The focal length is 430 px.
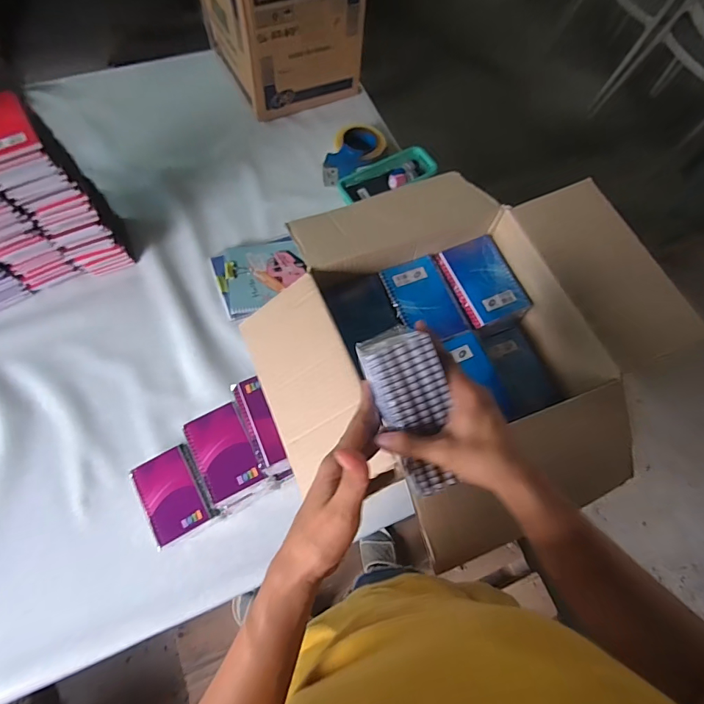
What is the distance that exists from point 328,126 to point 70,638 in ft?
3.884

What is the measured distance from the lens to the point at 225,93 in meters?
1.140

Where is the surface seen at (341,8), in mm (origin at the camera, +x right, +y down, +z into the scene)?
(-24, -759, 948)

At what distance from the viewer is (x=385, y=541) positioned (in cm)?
132.5

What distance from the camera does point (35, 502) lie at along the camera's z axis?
2.400ft

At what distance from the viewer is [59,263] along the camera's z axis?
843 mm

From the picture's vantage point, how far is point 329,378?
0.529m

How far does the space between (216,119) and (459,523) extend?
3.626ft

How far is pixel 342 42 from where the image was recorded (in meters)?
1.013

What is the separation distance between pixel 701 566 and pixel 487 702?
2181mm

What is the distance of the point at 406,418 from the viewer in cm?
35.5

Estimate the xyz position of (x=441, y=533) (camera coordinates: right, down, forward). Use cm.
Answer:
(10.2, 20.7, 49.1)

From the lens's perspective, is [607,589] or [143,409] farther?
[143,409]

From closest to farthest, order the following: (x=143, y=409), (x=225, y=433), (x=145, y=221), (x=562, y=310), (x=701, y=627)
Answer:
(x=701, y=627), (x=562, y=310), (x=225, y=433), (x=143, y=409), (x=145, y=221)

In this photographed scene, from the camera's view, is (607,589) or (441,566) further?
(441,566)

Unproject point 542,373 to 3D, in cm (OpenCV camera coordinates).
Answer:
(29.5, 3.4, 66.4)

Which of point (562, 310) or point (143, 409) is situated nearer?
point (562, 310)

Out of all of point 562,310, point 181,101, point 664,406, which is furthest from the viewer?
point 664,406

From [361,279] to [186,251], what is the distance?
0.490m

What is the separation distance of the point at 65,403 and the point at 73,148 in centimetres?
65.1

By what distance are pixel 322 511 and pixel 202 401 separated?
55.8cm

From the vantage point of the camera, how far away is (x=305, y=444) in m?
0.535

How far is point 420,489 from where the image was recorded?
364 mm
